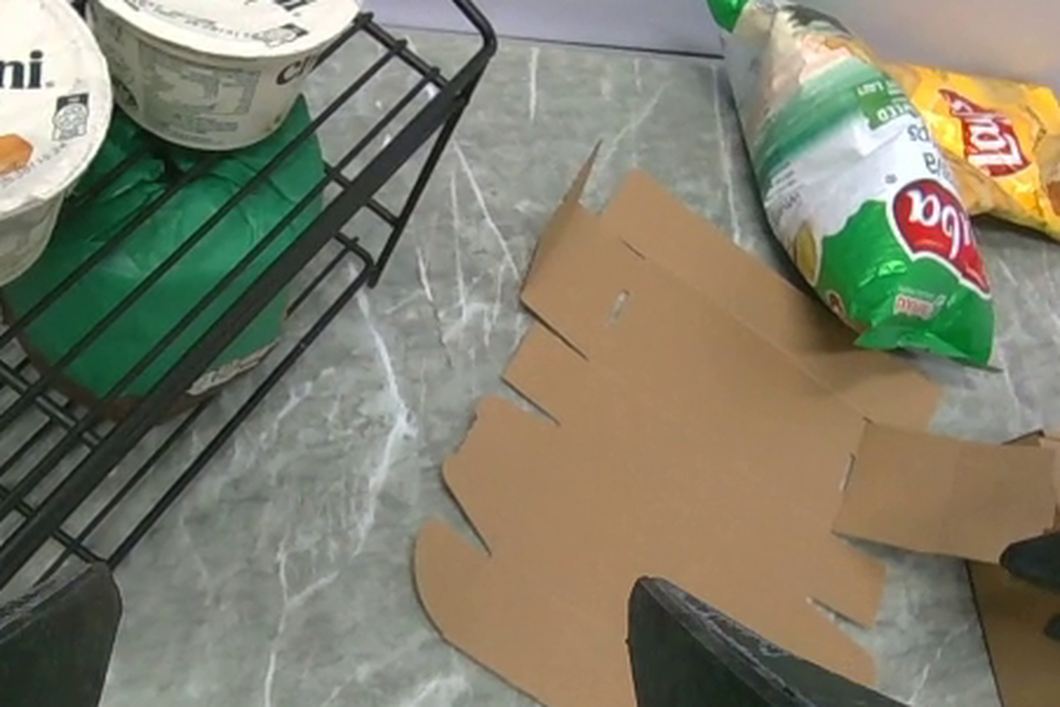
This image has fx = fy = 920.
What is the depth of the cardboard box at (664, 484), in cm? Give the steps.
True span ≈ 24.8 cm
Edge pixels: (513, 388), (872, 616)
Apparent span = √((872 − 513)² + (616 − 388)²) = 425 px
Distance from the camera = focal length × true span / apparent span = 920 × 24.8 / 425 = 53.7 cm
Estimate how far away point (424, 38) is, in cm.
57.5
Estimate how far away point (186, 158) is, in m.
0.329
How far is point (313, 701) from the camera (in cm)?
40.6
